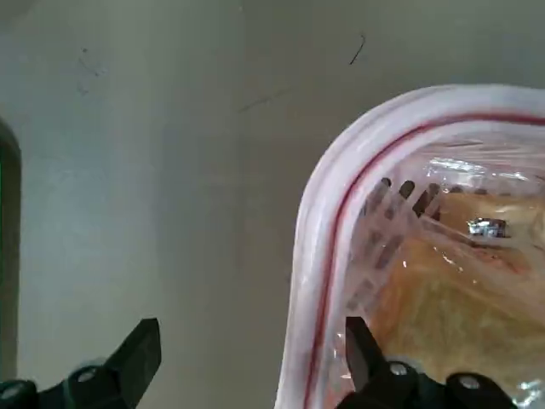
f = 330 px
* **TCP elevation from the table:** 10.6 centimetres.
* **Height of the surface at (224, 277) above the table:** 0.0 centimetres.
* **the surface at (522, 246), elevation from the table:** 1.6 centimetres.
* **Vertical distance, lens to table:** 24.7 centimetres.
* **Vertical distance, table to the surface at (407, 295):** 4.8 centimetres.
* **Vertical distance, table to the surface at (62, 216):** 0.0 centimetres.
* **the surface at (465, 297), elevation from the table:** 6.2 centimetres.
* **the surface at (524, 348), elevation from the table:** 8.0 centimetres.
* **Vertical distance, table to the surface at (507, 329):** 7.5 centimetres.
